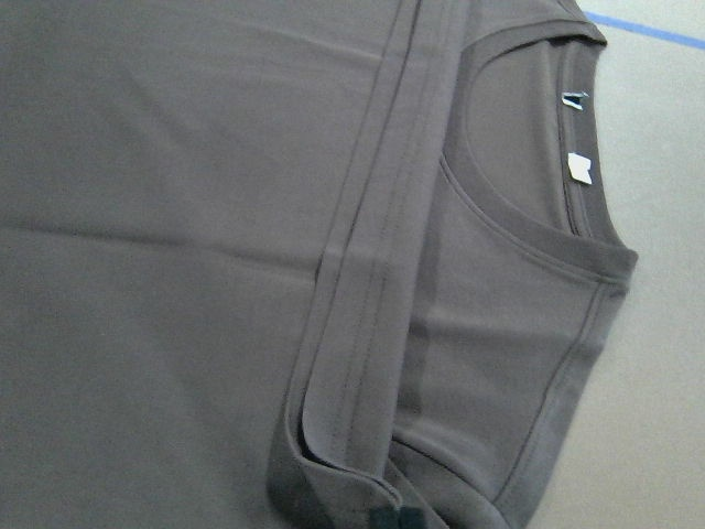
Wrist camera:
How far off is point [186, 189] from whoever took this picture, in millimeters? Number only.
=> 236
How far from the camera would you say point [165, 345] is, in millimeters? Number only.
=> 197
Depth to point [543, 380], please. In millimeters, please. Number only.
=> 216
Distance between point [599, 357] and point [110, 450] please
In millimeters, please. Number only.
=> 200
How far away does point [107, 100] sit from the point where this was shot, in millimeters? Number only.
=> 253
